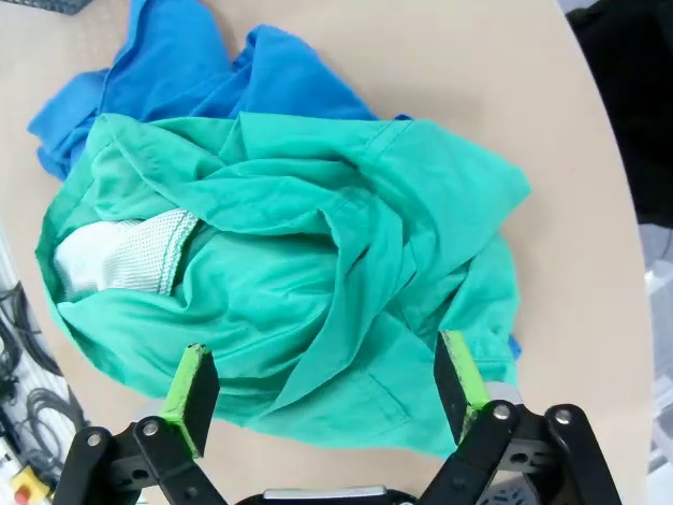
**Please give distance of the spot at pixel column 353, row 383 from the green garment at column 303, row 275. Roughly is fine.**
5 centimetres

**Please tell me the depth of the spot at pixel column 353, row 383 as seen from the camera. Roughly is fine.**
16 centimetres

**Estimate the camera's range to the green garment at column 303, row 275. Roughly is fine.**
15 centimetres

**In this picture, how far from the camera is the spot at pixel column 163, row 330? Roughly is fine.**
16 centimetres

